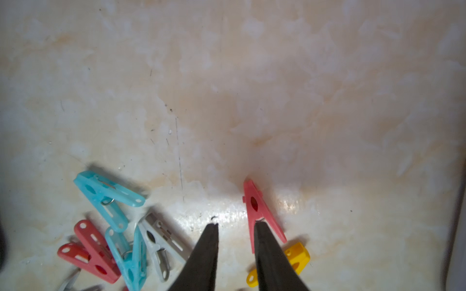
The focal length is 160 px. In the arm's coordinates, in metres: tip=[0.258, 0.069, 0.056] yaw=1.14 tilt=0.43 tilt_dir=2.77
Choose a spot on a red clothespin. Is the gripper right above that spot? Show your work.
Red clothespin: at (258, 210)
Going straight down, the gripper lands at: (240, 204)
Error right in the picture ≈ 0.014 m
Error up in the picture ≈ 0.000 m
Picture right, in the arm's axes = (cos(yaw), sin(yaw)) = (cos(1.14), sin(1.14)) = (0.418, 0.909)
Picture up, in the arm's axes = (-sin(yaw), cos(yaw)) = (-0.909, 0.418)
Move = error right × picture right + error up × picture up = 0.014 × (0.418, 0.909) + 0.000 × (-0.909, 0.418) = (0.006, 0.013) m
Goal = tip + move = (0.258, 0.069) + (0.006, 0.013) = (0.264, 0.082) m
Length of the move = √(0.006² + 0.013²) = 0.014 m
Lined up (within 0.02 m)? 0.014 < 0.02, so yes
